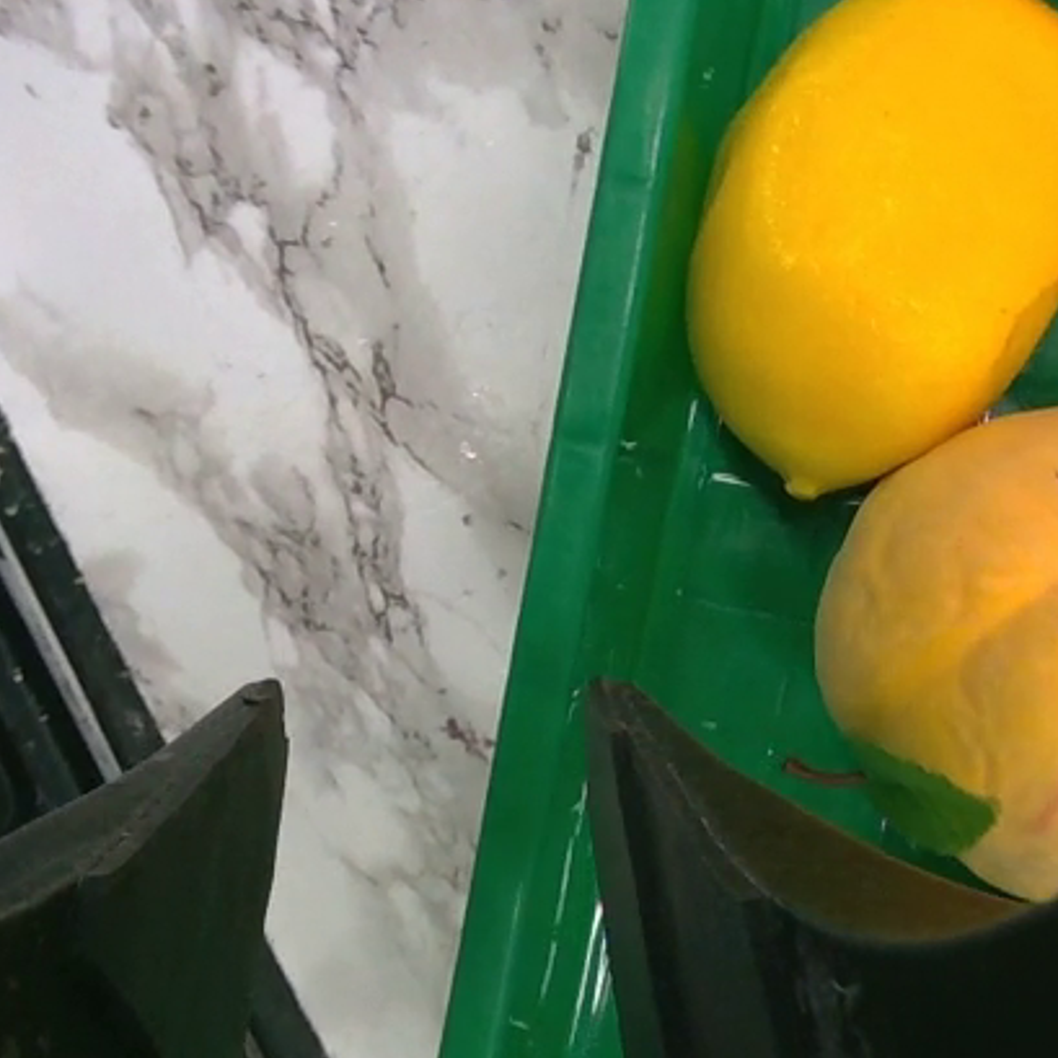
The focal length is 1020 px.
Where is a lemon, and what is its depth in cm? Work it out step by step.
Pixel: (917, 179)
Edge pixels: (742, 112), (1037, 340)
Size in the image = sqrt((1037 - 742)**2 + (340 - 112)**2) = 373 px
Real size ~ 5.9 cm
Depth = focal length * real size / size in the image = 1020 * 5.9 / 373 = 16.1 cm
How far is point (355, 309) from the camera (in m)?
0.245
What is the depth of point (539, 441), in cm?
23.3
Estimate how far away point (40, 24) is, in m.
0.268
